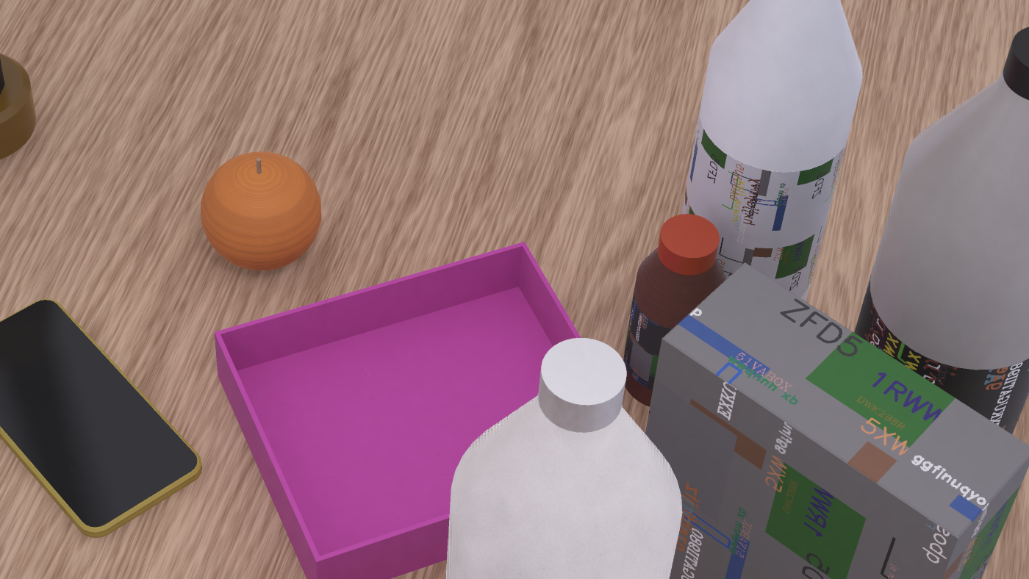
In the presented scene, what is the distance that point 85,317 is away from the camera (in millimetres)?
1120

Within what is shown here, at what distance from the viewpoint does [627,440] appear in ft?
2.42

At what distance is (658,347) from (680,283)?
46 mm

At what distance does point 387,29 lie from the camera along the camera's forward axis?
4.221 feet

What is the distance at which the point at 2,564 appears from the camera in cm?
101.5

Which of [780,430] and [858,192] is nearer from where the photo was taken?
[780,430]

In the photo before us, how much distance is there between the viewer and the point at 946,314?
0.91 meters

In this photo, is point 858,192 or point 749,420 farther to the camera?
point 858,192

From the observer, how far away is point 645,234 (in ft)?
3.89

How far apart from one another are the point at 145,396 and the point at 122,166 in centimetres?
17.7

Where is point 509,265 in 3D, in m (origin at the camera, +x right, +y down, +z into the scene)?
(-0.003, -0.013, 1.131)

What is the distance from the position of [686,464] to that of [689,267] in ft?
0.49

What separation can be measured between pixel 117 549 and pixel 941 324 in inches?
16.54

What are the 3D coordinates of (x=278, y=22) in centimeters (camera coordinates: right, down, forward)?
(-14.8, -16.8, 128.5)

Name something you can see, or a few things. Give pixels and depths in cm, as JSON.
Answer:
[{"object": "phone", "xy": [84, 423], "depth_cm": 106.4}]

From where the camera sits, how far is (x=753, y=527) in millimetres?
900

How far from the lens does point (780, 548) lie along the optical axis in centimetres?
89.5
